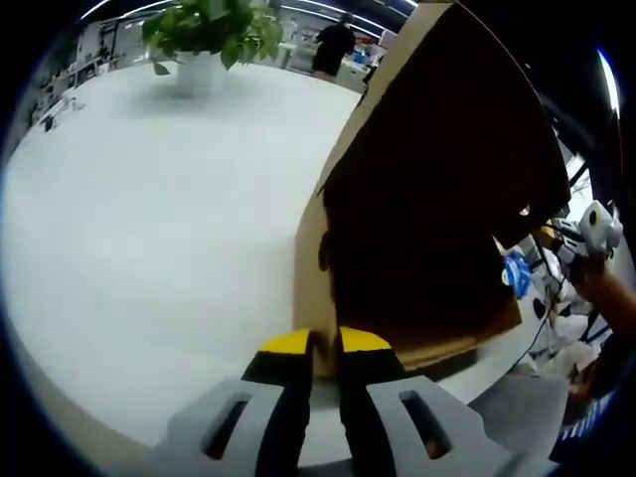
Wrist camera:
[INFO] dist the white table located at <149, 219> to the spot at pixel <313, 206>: 18.8 centimeters
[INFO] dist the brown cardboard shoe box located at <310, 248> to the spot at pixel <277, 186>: 15.0 centimeters
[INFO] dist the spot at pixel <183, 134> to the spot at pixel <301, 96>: 40.8 centimeters
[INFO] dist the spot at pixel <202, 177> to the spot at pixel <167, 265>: 13.0 centimeters
